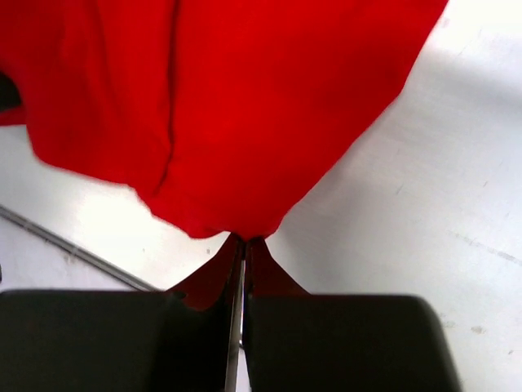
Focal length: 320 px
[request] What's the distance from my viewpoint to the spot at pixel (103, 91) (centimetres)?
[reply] 17.8
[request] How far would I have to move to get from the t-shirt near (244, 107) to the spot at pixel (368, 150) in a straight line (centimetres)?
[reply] 6.3
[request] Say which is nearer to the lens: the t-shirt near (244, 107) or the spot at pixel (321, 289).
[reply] t-shirt near (244, 107)
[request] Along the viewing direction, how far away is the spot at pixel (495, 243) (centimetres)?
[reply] 15.3
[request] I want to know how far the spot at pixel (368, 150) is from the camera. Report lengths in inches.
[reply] 6.0
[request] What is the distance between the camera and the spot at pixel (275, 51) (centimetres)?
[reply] 14.1
